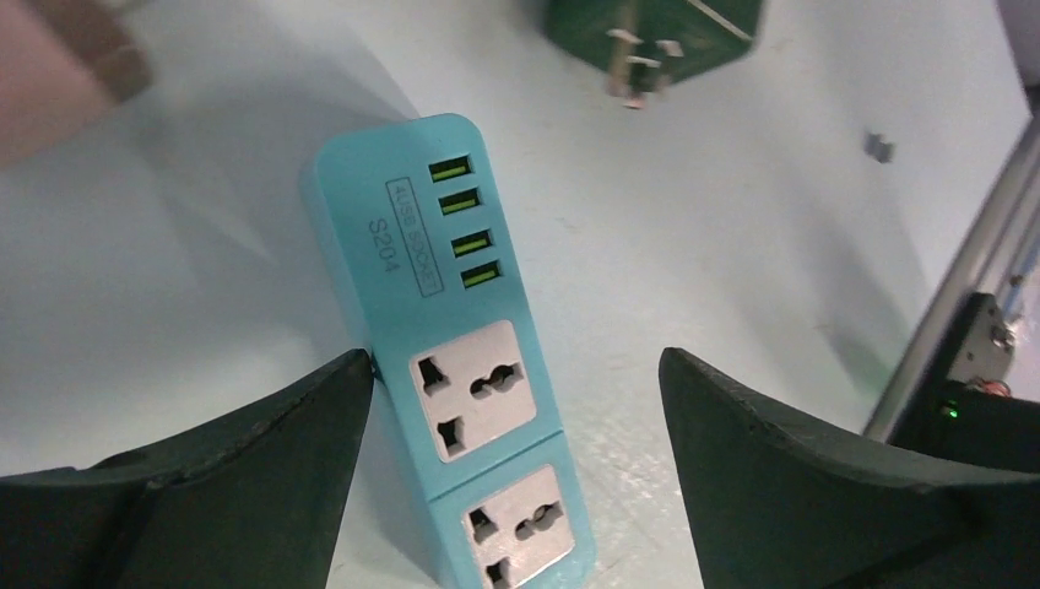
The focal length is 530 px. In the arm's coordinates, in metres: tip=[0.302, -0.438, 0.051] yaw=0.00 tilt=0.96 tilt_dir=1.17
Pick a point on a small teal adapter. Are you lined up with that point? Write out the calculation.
Small teal adapter: at (402, 201)
Going straight down, the gripper lands at: (504, 355)
Error right in the image ~ -0.030 m
Error up in the image ~ 0.043 m
Image right, in the arm's axes = (cos(yaw), sin(yaw)) = (cos(0.00), sin(0.00)) = (1.000, 0.000)
Image up, in the arm's axes = (-sin(yaw), cos(yaw)) = (0.000, 1.000)
Move = error right * image right + error up * image up = -0.030 * (1.000, 0.000) + 0.043 * (0.000, 1.000) = (-0.030, 0.043) m
New position = tip + move = (0.302, -0.438) + (-0.030, 0.043) = (0.272, -0.395) m
Length of the move = sqrt((-0.030)**2 + 0.043**2) = 0.052 m
Lined up (within 0.02 m)? 0.052 >= 0.02, so no
